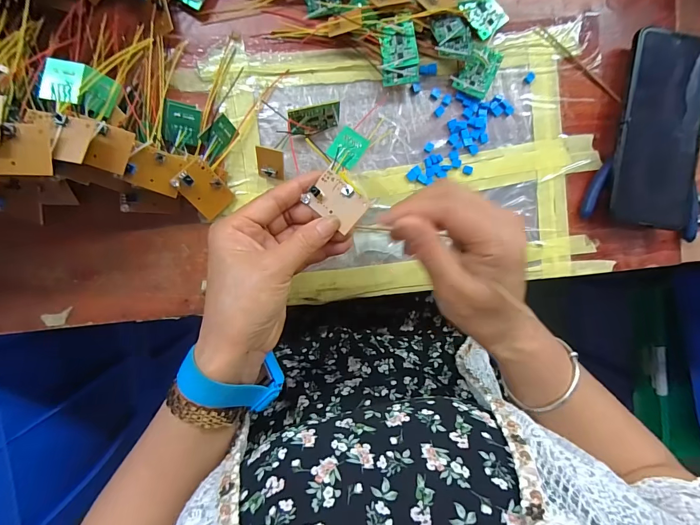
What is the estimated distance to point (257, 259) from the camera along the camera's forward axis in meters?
0.229

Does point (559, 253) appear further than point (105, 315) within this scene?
Yes

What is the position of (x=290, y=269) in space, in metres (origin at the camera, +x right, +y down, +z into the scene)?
(-0.038, 0.005, 0.234)

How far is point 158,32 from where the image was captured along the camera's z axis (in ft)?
0.975

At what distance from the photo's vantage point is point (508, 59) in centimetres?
34.5

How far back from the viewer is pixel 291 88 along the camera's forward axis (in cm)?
32.3

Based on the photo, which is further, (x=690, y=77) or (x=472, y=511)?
(x=690, y=77)

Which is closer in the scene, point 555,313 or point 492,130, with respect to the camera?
point 492,130

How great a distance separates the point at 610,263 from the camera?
36.1cm

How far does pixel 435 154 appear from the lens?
0.333m

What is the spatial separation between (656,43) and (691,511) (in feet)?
1.237

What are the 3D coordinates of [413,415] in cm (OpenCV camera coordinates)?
(4.2, 10.0, 24.1)

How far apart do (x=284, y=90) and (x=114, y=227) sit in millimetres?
187

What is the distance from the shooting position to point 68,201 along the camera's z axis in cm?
29.9

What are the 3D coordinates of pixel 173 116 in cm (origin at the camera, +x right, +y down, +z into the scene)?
(-14.2, -11.7, 29.6)

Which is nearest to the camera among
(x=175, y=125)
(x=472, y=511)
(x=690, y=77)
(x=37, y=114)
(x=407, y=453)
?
(x=472, y=511)

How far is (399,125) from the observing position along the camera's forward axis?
334 mm

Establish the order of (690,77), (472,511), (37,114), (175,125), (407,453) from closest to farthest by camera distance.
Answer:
(472,511) → (407,453) → (37,114) → (175,125) → (690,77)

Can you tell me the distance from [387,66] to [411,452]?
0.971 ft

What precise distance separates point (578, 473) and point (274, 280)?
0.210m

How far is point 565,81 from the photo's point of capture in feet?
1.157

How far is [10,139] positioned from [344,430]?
27.0 cm

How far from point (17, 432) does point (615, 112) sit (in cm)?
69.3
